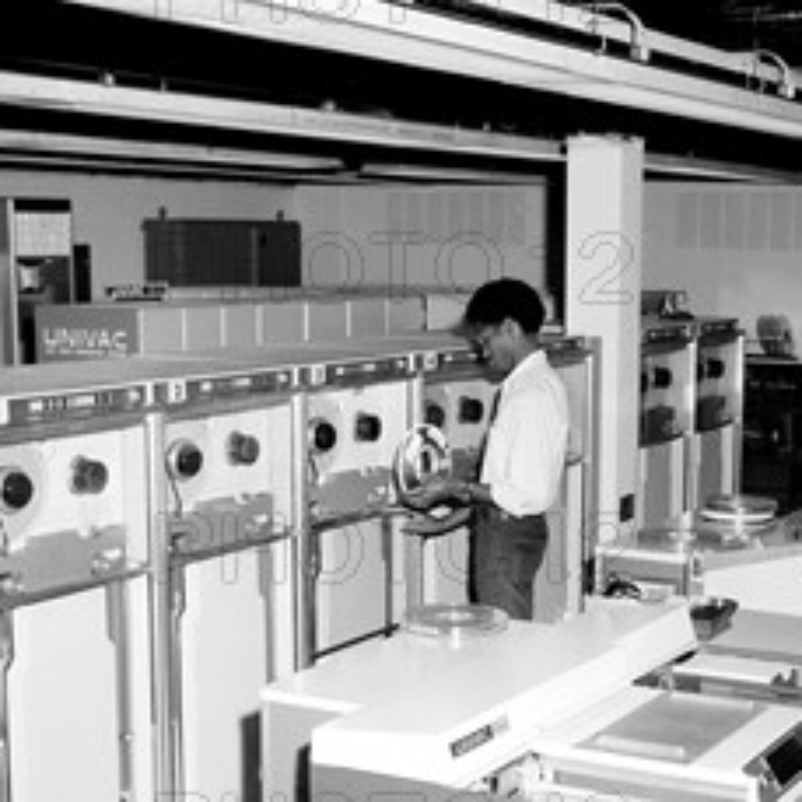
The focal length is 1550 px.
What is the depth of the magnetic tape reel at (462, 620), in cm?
371.9
